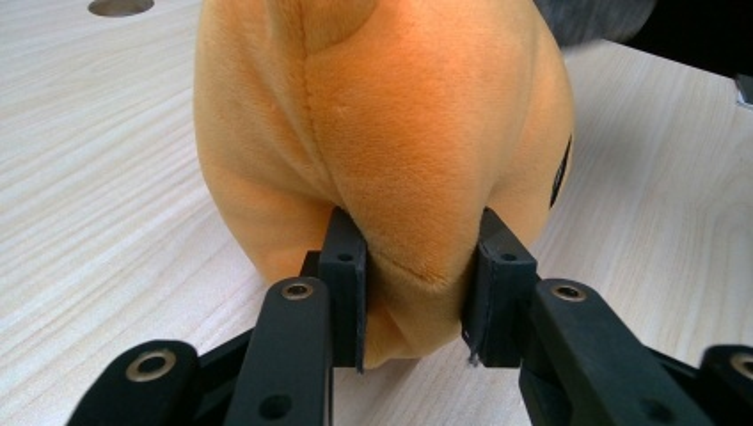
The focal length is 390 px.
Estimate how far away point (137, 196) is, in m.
0.184
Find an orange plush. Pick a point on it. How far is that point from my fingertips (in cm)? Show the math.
Where the fingertips would meet: at (409, 238), depth ≈ 11.4 cm
Orange plush: at (386, 105), depth ≈ 6.7 cm
Ahead = object depth − fingertip depth = 6.7 − 11.4 = -4.7 cm
Right of the fingertips ≈ -0.8 cm
Down from the fingertips ≈ -2.6 cm
Distance = √(ahead² + right² + down²) = √((-4.7)² + (-0.8)² + (-2.6)²) = 5.4 cm
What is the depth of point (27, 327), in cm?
14.0
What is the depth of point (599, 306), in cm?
6.5
